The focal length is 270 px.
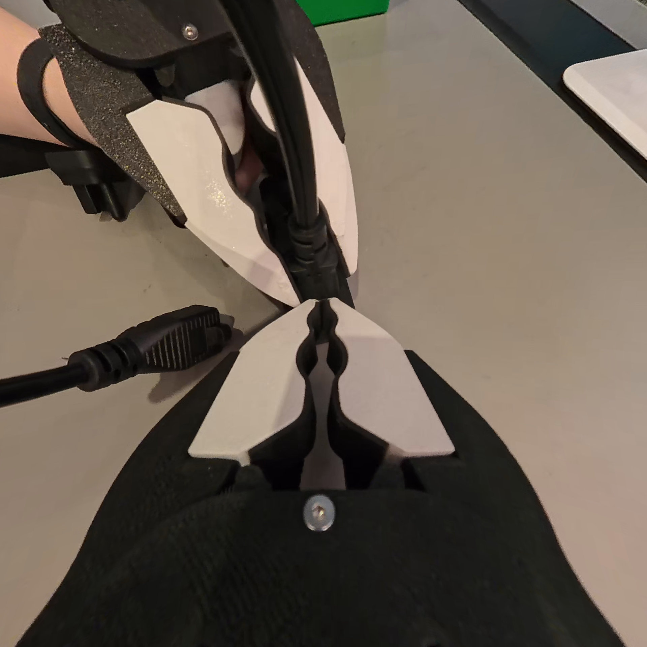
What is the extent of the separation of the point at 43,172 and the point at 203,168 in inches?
9.17

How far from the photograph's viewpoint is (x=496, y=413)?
0.146 metres

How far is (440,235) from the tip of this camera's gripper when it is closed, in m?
0.111

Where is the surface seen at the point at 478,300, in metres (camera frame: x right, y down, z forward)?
(0.098, -0.015, 0.172)

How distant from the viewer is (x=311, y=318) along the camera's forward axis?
0.387 feet

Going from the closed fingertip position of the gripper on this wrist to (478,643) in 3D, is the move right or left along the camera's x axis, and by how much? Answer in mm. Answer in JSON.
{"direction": "right", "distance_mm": 22}

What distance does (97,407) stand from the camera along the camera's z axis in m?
0.152

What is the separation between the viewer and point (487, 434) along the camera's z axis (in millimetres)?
69

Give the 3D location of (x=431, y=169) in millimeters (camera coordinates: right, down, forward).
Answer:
(86, -123, 217)

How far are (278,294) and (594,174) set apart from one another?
26.7 centimetres

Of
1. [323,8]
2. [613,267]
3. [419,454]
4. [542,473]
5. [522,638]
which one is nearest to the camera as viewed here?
[522,638]

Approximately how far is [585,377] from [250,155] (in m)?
0.226

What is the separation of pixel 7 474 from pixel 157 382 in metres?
0.082

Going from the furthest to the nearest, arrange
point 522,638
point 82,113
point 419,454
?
1. point 82,113
2. point 419,454
3. point 522,638

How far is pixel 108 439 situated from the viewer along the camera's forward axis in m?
0.146

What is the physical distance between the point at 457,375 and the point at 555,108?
0.269 metres

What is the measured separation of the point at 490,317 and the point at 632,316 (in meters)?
0.084

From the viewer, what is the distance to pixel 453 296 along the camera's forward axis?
17.4 centimetres

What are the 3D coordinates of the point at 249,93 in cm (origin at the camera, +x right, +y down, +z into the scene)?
(-2.9, -9.1, 10.7)

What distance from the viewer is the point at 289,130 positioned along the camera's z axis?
6.6 cm

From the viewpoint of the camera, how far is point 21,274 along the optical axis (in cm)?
18.8

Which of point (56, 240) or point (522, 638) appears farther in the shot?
point (56, 240)

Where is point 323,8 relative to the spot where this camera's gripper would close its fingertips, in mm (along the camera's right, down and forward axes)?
(1, -332, 146)

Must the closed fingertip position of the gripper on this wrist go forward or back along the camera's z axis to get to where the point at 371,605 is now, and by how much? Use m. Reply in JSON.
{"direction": "back", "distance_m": 0.105}

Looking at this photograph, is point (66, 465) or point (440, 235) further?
point (440, 235)

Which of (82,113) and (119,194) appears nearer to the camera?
(82,113)

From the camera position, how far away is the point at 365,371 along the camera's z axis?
88 mm
